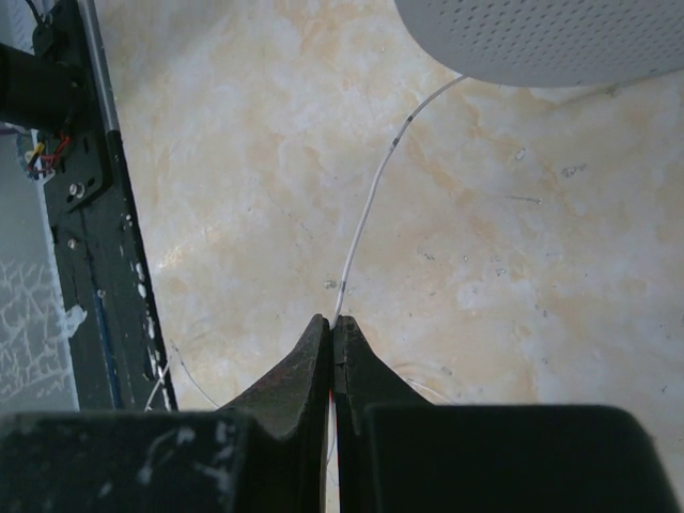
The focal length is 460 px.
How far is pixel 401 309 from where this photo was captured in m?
0.257

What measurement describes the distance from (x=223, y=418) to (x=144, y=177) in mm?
390

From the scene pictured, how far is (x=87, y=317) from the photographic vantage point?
0.411 metres

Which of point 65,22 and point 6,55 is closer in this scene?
point 6,55

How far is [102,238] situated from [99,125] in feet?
0.330

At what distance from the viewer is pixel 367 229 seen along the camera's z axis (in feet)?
0.884

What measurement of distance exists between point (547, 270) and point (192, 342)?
0.253 m

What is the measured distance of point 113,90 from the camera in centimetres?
41.0

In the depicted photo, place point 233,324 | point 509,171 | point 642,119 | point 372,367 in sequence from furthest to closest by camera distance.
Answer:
point 233,324, point 509,171, point 642,119, point 372,367

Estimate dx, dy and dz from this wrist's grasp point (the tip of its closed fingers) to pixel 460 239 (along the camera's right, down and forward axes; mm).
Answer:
(63, -30, 91)

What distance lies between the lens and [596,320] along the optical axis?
20.5 cm

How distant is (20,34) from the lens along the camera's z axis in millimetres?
496

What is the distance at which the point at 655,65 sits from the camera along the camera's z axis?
18.5cm

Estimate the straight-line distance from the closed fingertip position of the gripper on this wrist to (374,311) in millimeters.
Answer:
119

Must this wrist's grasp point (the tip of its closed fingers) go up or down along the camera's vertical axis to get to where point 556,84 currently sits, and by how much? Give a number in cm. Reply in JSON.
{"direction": "up", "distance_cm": 9.4}

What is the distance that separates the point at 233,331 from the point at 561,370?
21.1 centimetres

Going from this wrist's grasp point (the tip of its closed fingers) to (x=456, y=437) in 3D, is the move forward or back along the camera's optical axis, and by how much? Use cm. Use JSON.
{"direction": "back", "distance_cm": 11.7}

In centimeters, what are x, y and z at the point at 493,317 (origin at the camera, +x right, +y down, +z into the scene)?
(7.6, 3.1, 23.0)

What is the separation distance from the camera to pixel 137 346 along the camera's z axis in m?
0.381

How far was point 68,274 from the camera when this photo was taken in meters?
0.428

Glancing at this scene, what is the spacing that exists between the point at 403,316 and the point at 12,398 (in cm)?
45.7

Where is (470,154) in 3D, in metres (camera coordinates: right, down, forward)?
(0.066, -0.053, 0.237)

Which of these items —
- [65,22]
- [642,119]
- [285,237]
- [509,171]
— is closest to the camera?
[642,119]

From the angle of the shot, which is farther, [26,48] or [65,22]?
[26,48]

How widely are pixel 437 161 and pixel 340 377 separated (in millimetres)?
178

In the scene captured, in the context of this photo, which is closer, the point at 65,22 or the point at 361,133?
the point at 361,133

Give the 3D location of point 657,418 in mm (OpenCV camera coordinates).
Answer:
(134, 69, 192)
